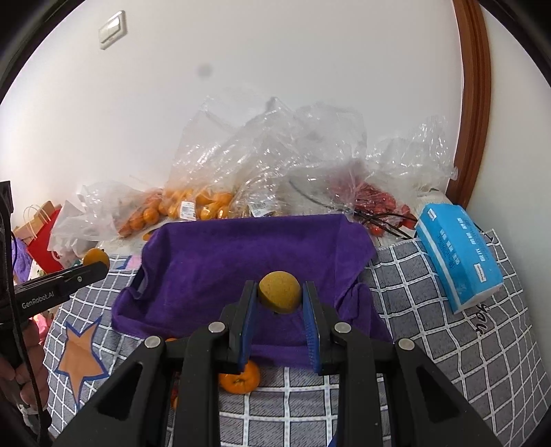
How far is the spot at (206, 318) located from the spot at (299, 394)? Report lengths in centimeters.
15.1
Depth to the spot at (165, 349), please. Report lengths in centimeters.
6.1
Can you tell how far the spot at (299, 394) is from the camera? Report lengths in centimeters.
17.3
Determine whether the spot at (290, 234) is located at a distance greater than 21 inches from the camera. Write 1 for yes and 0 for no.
0
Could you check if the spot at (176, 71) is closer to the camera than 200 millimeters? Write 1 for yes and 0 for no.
0
